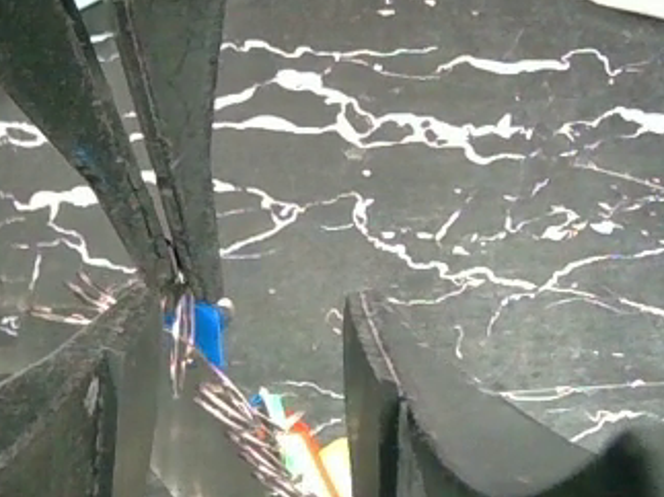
* **camera depth of pixel (334, 481):** 31.1 centimetres.
* **deeper object, pixel (124, 329) vs pixel (463, 222):** Pixel (463, 222).
* **point-to-point distance pixel (463, 222)–pixel (414, 189):** 2.5 centimetres.
* **pixel (414, 189) depth estimate:** 37.8 centimetres.
* **pixel (377, 85) depth value:** 40.7 centimetres.
* **pixel (535, 442) distance to camera:** 8.1 centimetres.
